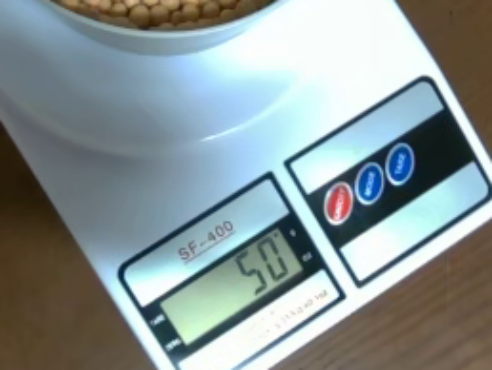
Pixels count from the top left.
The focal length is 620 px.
**In this picture, how far from the camera is the white scale seen at <264, 166>? Report lengths in cm.**
approx. 22.8 centimeters

**How wide is the display seen at <260, 267> where the fingers would close on it? Report lengths in cm.**
approx. 1.7 centimeters

**How long would the display seen at <260, 267> be if I held it up to a ruler? Report lengths in cm.**
approx. 5.1 centimeters

**Find the depth of the display seen at <260, 267>. Report lengths in cm.**
approx. 22.7 centimeters

**Measure the straight-line distance from the white scale seen at <264, 166> to the display seen at <260, 267>. Report lengths in cm.**
approx. 3.7 centimeters

